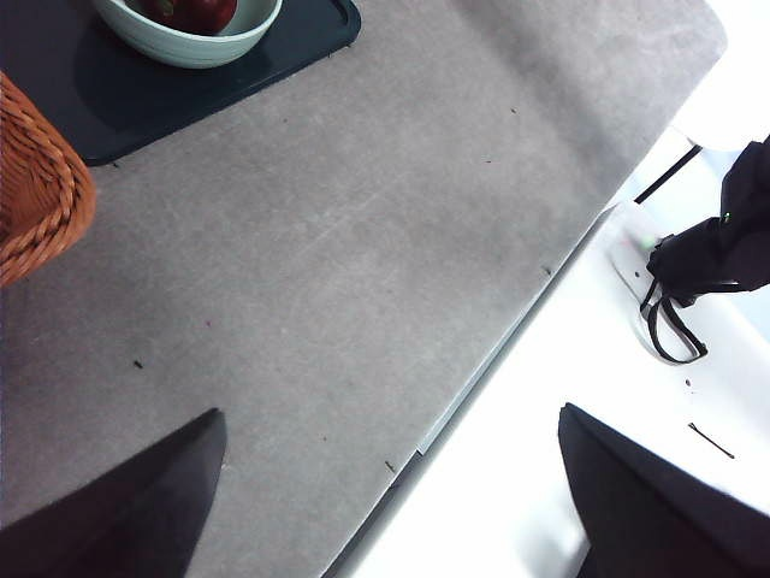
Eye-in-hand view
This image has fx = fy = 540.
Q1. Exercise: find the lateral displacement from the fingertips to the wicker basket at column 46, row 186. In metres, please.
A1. 0.163 metres to the left

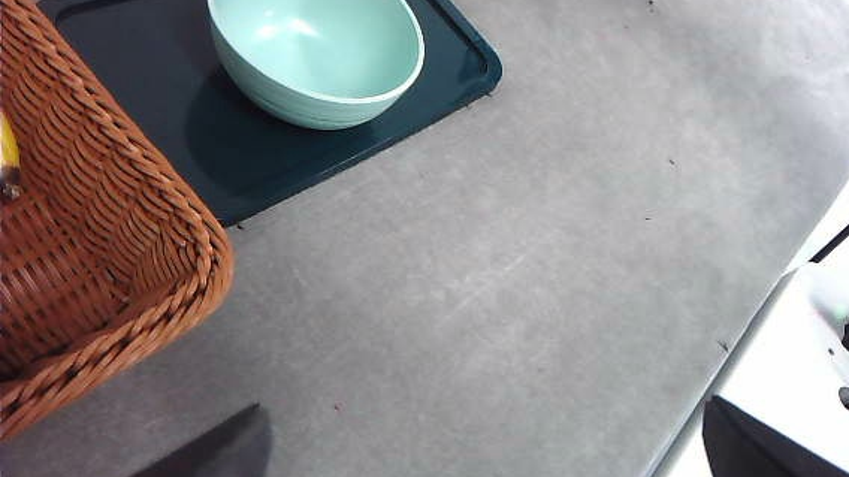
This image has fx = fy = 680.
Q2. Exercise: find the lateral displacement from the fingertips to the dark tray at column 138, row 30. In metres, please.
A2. 0.203 metres to the left

